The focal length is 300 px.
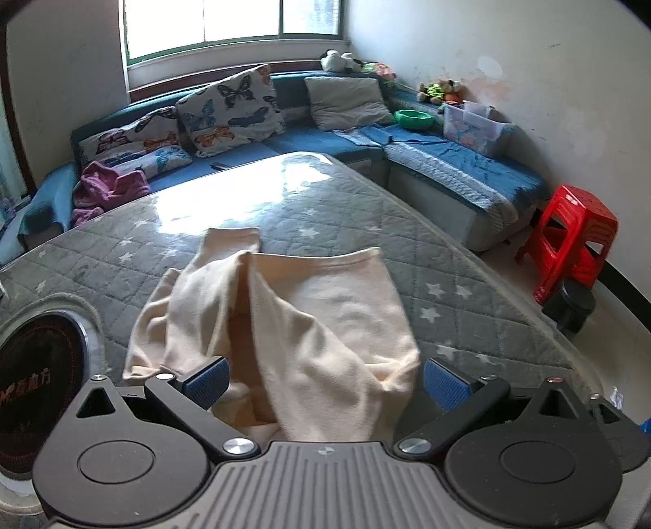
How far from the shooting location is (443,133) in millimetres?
1736

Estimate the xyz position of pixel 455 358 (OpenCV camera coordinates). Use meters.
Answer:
(0.126, 0.070, 0.272)

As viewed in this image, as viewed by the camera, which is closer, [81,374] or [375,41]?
[81,374]

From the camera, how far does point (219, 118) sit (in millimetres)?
1483

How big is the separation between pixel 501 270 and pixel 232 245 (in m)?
1.455

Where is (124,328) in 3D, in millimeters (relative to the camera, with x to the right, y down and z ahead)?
(-226, 47, 282)

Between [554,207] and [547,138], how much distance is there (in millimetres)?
643

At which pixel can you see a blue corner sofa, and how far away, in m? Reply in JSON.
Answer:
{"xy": [447, 162], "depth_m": 1.422}

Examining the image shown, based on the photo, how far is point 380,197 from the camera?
1.586 ft

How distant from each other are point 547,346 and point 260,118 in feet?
6.030

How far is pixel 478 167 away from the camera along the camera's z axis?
1.419 m

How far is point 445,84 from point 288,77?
109.2 cm

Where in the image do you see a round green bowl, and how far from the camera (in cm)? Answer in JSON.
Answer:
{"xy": [414, 119], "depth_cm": 171.2}

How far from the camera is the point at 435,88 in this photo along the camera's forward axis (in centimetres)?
175.2

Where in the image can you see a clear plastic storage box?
(474, 126)

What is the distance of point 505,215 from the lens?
1216 mm

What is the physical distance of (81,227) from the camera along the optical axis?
1.409 ft

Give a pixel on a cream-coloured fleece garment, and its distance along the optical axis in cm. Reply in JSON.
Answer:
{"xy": [284, 318], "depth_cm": 26.9}

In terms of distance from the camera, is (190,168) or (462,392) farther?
(190,168)

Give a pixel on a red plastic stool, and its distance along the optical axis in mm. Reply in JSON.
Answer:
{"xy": [570, 236], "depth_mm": 1003}

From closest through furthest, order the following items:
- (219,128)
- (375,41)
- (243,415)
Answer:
(243,415) → (219,128) → (375,41)

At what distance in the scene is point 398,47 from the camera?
74.17 inches
